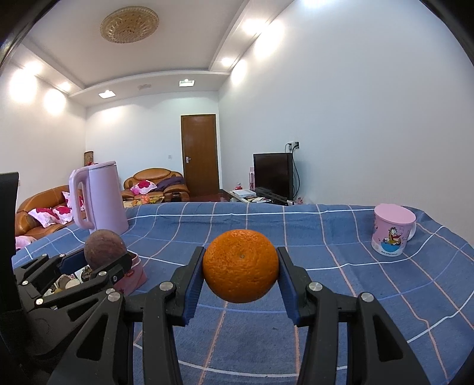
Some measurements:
Width of the orange please. [mm] No need to be exact.
42 millimeters.

